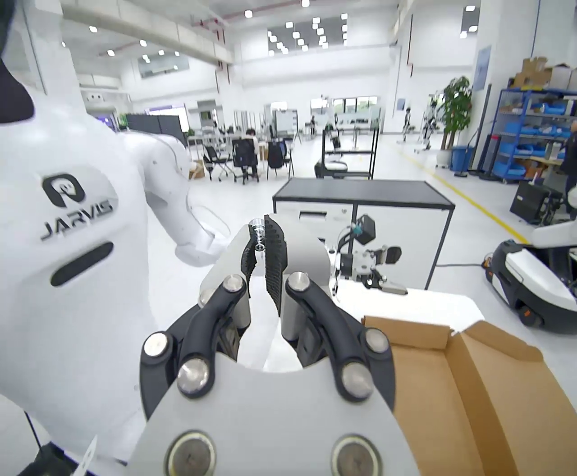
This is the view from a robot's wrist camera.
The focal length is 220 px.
How far does point <164, 84> lie from the point of view of this shot in feet?
18.4
How far does point <224, 9> lie from the point of view of this shot in feet?
17.9
How far does point <467, 127> lie from the point of view of this shot in feet?
12.3
How far does point <118, 49> lie from the point of view of this shot in feet?
16.2
How far does point <206, 113> lie from the point of view of this shot in feet?
19.9
How far does point <128, 438> lie from the point of view of this shot in feet?
1.0
Kindly provide the distance between point <206, 113> and point <128, 438>. Measure in feet.
22.9
